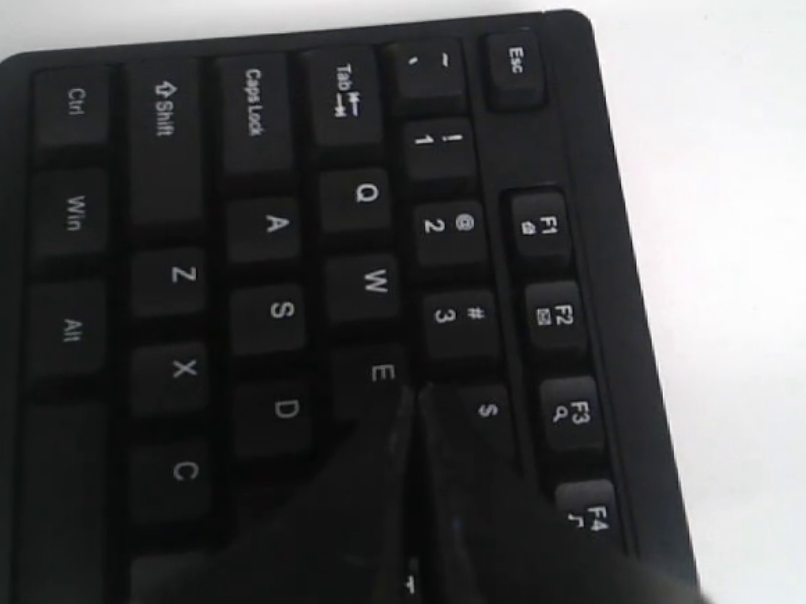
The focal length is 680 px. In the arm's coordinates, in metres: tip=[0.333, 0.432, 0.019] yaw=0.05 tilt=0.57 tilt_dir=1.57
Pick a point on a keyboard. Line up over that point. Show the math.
Keyboard: at (275, 222)
Going straight down, the gripper lands at: (412, 469)
Gap right in the image ≈ -0.028 m
Gap up in the image ≈ 0.047 m
Image right, in the arm's axes = (cos(yaw), sin(yaw)) = (cos(0.05), sin(0.05)) = (0.999, 0.050)
Image up, in the arm's axes = (-sin(yaw), cos(yaw)) = (-0.050, 0.999)
Move = gap right × image right + gap up × image up = -0.028 × (0.999, 0.050) + 0.047 × (-0.050, 0.999) = (-0.030, 0.046) m
Goal = tip + move = (0.333, 0.432) + (-0.030, 0.046) = (0.303, 0.478) m
Length of the move = √((-0.030)² + 0.046²) = 0.055 m
Lined up already (within 0.02 m)? 0.055 ≥ 0.02, so no
